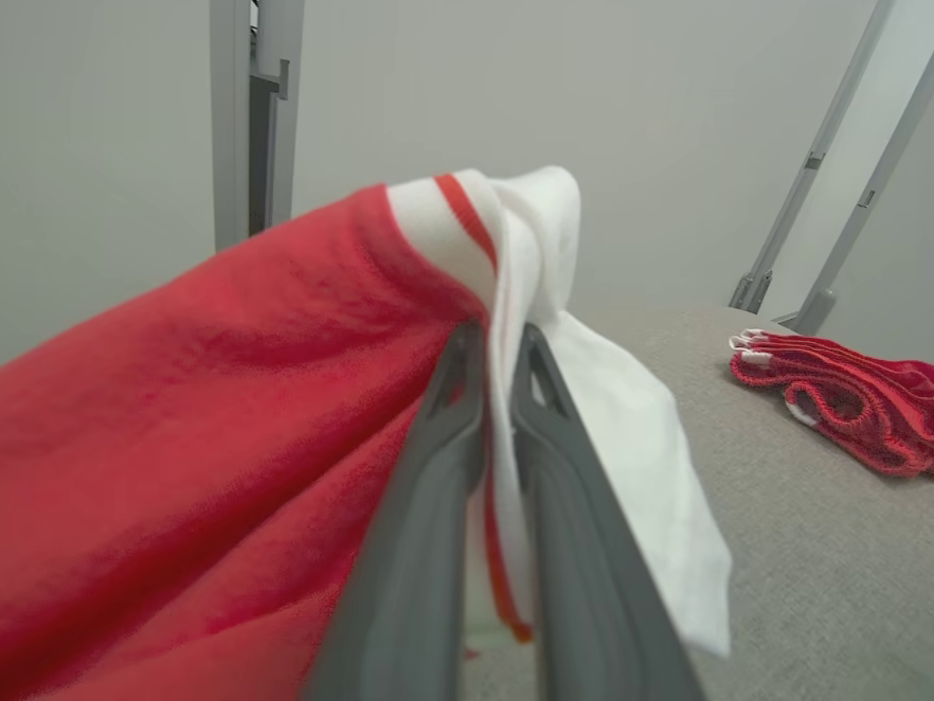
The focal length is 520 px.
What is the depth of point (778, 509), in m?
0.279
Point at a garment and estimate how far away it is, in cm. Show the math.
Position in the image: (898, 411)
Edges: (861, 460), (885, 360)
Size in pixels = √((885 - 861)² + (460 - 360)²) = 103 px
Real size ≈ 6.9 cm
Depth = focal length × real size / size in pixels = 520 × 6.9 / 103 = 34.8 cm
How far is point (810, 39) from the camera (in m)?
0.830
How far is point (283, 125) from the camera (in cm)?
48.3
